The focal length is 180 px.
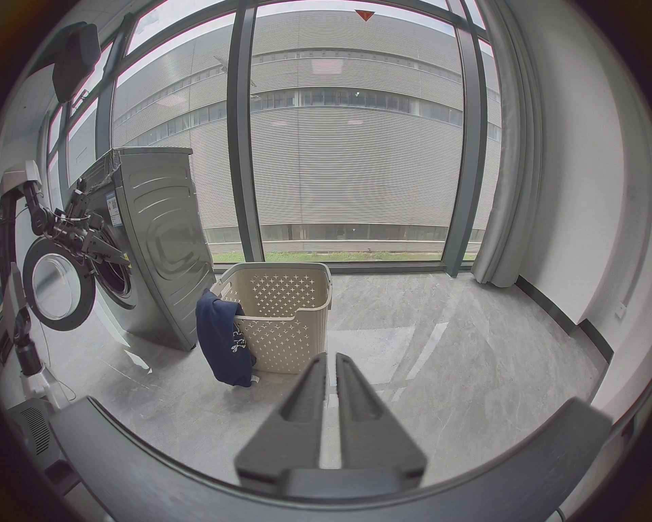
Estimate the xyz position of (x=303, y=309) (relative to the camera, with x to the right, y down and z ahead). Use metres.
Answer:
(-0.056, 0.120, 0.426)

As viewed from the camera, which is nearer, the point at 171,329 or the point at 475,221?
the point at 171,329

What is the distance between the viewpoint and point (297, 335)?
18.82 inches

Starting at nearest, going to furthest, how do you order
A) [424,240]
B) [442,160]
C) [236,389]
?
[236,389]
[442,160]
[424,240]

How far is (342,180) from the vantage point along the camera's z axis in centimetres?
105.8

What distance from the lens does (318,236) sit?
4.028ft

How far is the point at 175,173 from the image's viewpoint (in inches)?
20.79

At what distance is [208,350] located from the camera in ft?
1.39

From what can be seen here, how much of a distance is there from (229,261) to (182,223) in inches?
29.26

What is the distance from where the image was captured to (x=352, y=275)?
1.25 m

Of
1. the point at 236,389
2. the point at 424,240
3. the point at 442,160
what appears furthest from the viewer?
the point at 424,240

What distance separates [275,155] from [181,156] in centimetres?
56.4

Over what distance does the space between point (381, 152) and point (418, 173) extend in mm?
291

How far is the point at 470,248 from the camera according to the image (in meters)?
1.20

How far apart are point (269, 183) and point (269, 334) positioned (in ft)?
3.07

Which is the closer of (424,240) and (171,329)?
(171,329)

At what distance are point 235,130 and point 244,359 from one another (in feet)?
3.53

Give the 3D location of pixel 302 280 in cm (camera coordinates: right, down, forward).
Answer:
(-9.3, 7.7, 67.3)

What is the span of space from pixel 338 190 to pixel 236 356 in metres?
1.03

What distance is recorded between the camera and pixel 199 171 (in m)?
0.97

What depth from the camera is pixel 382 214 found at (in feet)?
3.82

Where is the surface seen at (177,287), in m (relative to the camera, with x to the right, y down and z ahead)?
(-0.607, 0.109, 0.582)
